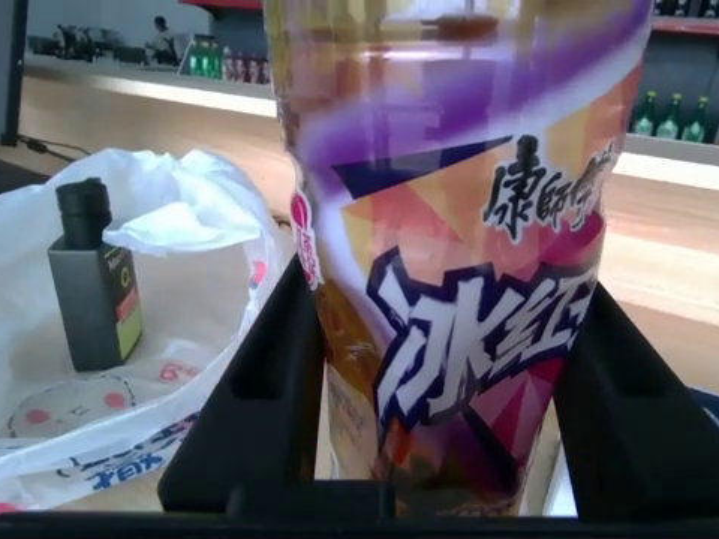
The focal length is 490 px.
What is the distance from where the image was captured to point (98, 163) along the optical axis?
0.421 meters

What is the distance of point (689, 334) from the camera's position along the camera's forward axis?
0.472 meters

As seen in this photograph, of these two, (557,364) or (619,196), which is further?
(619,196)

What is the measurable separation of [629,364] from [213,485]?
0.232 feet

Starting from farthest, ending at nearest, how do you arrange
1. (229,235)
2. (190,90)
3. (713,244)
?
(190,90) > (713,244) > (229,235)

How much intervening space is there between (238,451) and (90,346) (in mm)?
350

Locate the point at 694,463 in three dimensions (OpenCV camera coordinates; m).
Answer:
(0.047, 0.028, 0.064)

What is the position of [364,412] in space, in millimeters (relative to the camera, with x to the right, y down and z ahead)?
(1, 27, 92)

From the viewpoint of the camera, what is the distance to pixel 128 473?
28.5cm

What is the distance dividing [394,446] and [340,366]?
1.8 centimetres

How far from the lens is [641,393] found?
3.09 inches

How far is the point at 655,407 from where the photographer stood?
0.073 m

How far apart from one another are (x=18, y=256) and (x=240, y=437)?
37.5 centimetres

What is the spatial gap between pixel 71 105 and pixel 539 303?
0.990m

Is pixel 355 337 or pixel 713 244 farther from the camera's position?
pixel 713 244

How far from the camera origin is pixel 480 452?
90 mm

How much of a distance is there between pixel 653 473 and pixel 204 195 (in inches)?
13.25

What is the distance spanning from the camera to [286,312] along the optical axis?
0.322ft

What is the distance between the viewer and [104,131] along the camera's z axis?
33.56 inches

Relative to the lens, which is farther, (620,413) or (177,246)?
(177,246)

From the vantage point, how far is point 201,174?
0.370 metres

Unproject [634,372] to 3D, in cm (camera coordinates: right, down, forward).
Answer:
(4.9, 1.8, 8.2)

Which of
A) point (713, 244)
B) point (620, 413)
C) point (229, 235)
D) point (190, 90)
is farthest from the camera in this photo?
point (190, 90)
